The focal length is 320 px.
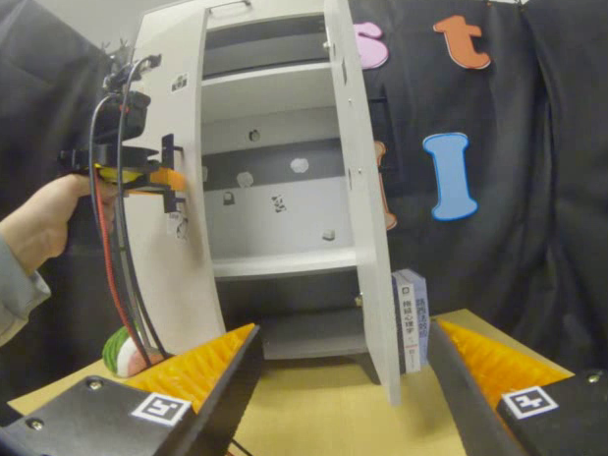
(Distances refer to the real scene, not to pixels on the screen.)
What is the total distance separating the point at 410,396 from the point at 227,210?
72.0 cm

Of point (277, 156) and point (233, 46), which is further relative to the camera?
point (277, 156)

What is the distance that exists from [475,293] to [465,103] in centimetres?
73.0

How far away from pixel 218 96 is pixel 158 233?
0.385 m

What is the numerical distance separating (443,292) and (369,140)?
822 mm

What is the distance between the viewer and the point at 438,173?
0.887 meters

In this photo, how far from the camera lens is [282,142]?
2.825ft

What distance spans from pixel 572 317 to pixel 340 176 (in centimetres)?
102.8

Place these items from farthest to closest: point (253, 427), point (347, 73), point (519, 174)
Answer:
point (519, 174)
point (253, 427)
point (347, 73)

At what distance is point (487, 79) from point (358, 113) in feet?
2.755

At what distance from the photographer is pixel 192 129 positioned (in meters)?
0.477

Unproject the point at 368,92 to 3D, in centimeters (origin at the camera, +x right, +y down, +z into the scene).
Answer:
(20.0, -48.6, 89.9)

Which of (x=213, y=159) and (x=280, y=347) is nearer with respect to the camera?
(x=280, y=347)

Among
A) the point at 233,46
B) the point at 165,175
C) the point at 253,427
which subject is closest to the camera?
the point at 165,175

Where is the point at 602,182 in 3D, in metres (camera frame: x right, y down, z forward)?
(0.886, -0.126, 0.610)

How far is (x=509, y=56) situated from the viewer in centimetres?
76.7

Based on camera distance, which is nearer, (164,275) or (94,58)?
(164,275)

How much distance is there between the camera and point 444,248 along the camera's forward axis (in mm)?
929

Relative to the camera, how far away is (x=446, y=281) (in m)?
0.952

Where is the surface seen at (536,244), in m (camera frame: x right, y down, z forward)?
(0.797, 0.087, 0.871)

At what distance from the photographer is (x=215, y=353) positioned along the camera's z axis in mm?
129

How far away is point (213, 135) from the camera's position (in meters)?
0.870

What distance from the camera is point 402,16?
84.9 cm
